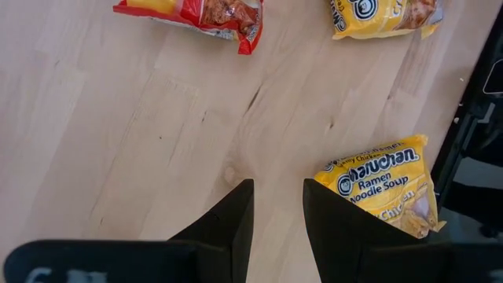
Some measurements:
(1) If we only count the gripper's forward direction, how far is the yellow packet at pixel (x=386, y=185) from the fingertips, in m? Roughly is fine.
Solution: ~0.13 m
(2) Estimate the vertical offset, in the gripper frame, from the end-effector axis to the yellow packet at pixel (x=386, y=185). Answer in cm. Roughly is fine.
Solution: down: 7 cm
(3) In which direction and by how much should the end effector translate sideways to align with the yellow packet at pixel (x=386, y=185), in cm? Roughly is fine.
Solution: right: 12 cm
